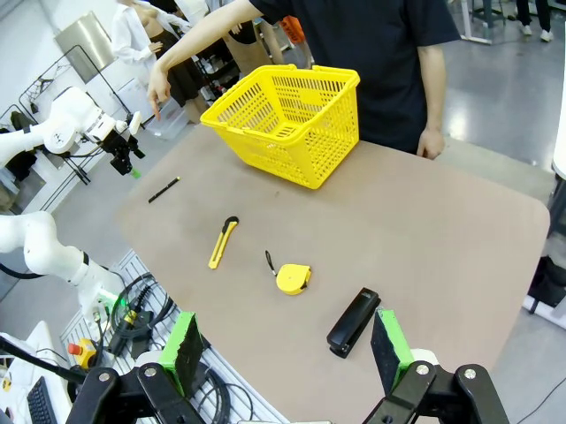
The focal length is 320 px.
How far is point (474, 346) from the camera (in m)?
0.412
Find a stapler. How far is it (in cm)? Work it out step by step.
Location: (353, 321)
Edges: (332, 353), (372, 291)
Apparent size = sqrt((372 - 332)**2 + (353 - 291)**2) = 74 px
Physical size ~ 12.1 cm
Distance from the camera = focal length * physical size / apparent size = 320 * 12.1 / 74 = 52.3 cm
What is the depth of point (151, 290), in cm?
95.0
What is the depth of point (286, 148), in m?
0.609
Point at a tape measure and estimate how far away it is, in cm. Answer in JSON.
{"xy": [291, 278], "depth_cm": 59.5}
